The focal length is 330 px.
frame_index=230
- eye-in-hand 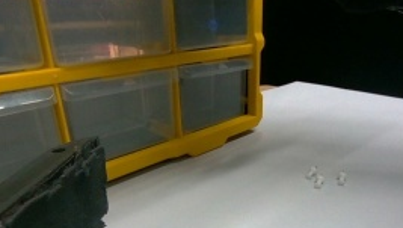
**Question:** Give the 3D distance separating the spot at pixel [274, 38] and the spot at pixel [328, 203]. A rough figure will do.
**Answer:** Around 59 centimetres.

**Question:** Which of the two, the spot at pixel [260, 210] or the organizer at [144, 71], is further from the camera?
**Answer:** The organizer at [144, 71].

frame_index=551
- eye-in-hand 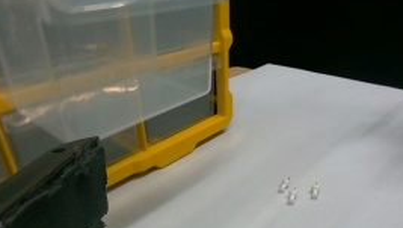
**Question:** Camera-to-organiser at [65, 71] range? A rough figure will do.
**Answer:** Around 17 centimetres.

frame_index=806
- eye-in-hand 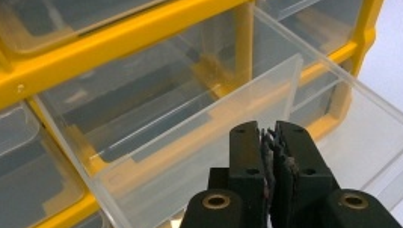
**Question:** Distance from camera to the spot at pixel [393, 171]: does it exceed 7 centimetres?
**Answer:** Yes.

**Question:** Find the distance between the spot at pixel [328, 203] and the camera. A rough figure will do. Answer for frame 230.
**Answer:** Around 28 centimetres.

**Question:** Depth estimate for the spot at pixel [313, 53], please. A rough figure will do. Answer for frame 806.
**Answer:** Around 16 centimetres.

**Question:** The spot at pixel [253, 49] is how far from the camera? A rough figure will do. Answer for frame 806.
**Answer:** Around 20 centimetres.

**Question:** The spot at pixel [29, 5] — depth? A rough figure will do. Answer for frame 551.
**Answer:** Around 16 centimetres.

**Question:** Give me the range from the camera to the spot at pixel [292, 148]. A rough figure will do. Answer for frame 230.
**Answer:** Around 40 centimetres.

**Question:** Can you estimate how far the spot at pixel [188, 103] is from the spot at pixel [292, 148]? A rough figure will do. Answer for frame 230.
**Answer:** Around 14 centimetres.

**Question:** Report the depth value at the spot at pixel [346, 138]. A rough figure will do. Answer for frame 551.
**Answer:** Around 41 centimetres.

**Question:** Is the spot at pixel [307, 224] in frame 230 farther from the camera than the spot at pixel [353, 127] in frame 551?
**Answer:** No.

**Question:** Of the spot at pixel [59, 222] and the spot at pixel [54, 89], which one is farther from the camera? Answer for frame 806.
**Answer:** The spot at pixel [59, 222].

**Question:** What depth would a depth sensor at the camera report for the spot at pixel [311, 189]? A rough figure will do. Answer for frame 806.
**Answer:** Around 8 centimetres.

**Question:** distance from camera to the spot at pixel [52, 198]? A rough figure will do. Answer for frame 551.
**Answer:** Around 7 centimetres.

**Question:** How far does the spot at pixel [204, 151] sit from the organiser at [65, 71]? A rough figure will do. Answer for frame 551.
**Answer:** Around 25 centimetres.

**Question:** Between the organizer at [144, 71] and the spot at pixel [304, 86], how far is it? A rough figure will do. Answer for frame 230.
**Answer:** Around 46 centimetres.

